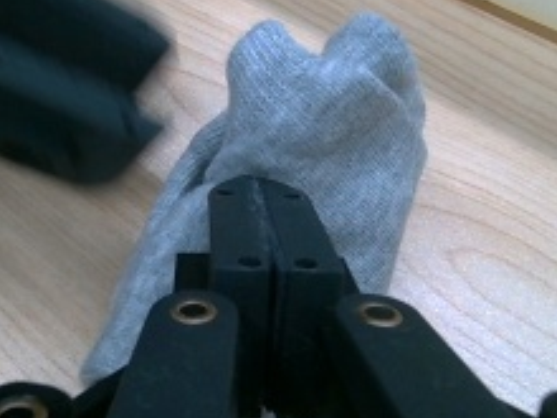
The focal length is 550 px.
(1) How far does pixel column 89, row 330 sit from pixel column 353, row 371, in centimeters?
Solution: 7.6
(2) Please give distance of the grey cloth seen at column 330, row 105 from pixel column 360, row 247. Measure in centimeters.
Solution: 2.5
(3) What's the extra depth of pixel column 507, row 376 beyond pixel column 360, row 247, in centimeters?
Solution: 2.7
(4) Q: distance between pixel column 13, row 416 and pixel column 507, row 376, in centimeters?
Solution: 10.3
(5) distance camera the grey cloth seen at column 330, row 105
Measure in centimeters.
Solution: 8.5
(6) Now determine: pixel column 375, row 163 or pixel column 353, row 371, which is farther from the camera?
Solution: pixel column 375, row 163
(7) Judging from the image, how far is pixel column 211, row 87 from pixel column 375, row 163, in centimeters?
Solution: 8.1
